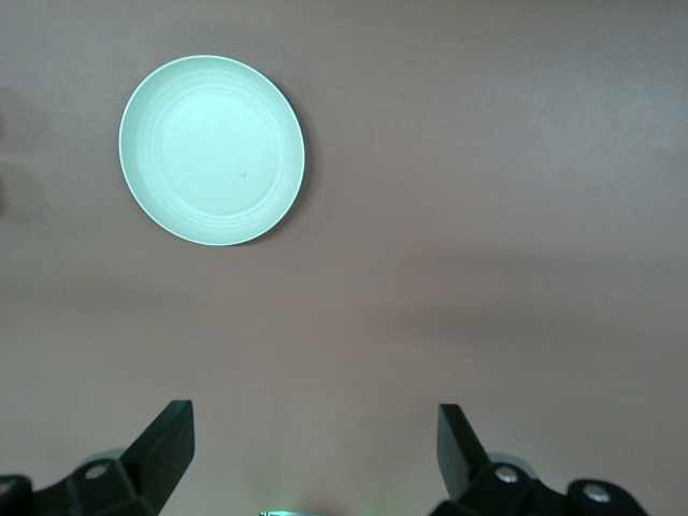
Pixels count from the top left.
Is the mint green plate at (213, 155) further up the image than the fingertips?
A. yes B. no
A.

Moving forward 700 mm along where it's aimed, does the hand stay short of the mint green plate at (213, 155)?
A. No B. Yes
A.

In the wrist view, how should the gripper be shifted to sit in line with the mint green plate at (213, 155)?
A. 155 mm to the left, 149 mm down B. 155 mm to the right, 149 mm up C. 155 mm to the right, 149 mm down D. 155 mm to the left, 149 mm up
D.

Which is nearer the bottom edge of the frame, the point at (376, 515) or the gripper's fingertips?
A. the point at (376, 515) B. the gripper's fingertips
A.

